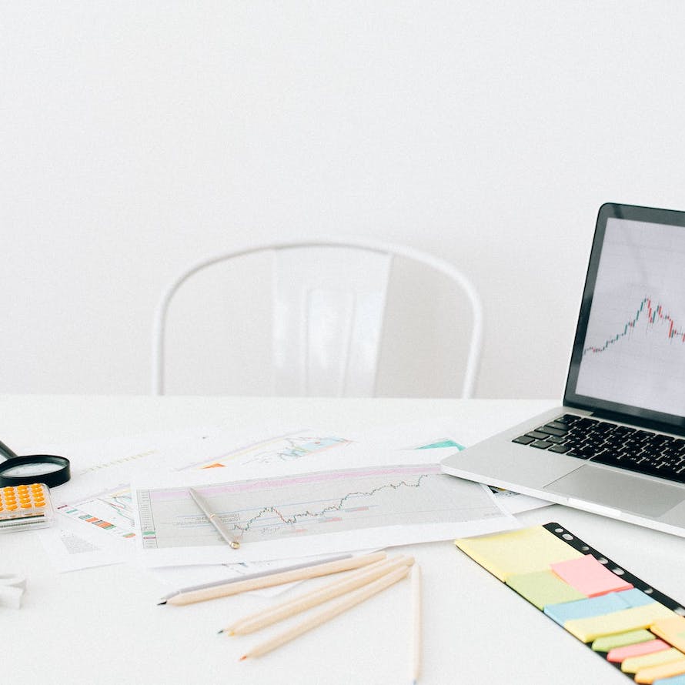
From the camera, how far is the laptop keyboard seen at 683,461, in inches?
Estimated at 45.9 inches.
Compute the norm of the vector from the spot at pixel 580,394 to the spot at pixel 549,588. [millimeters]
The distance is about 360 millimeters.
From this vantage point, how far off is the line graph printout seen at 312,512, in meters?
I'd say 1.070 meters.
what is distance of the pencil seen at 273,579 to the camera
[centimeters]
Roughly 96.3 centimeters from the viewpoint.
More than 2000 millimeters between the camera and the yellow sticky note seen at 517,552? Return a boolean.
false
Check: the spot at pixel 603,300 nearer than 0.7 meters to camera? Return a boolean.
false
